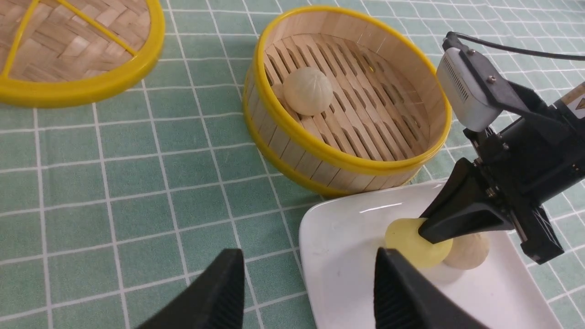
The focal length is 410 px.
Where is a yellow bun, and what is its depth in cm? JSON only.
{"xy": [425, 254], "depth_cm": 37.0}
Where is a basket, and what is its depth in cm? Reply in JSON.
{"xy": [346, 156], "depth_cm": 37.6}
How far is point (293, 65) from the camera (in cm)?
47.5
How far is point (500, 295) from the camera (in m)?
0.419
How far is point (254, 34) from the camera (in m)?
0.524
